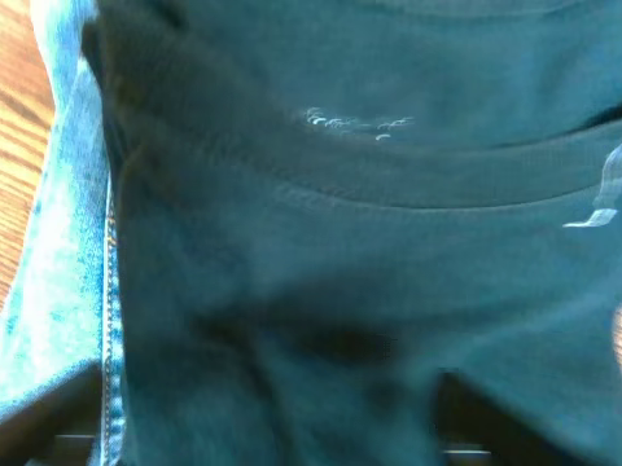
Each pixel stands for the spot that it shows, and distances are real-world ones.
### Compute the norm of the vector from pixel (79,390) to pixel (591,383).
28.3 cm

### Work out which of pixel (79,390) and pixel (3,212) is closer to the camera.
Pixel (79,390)

### Distance of pixel (591,383) from the lens?
25.9 cm

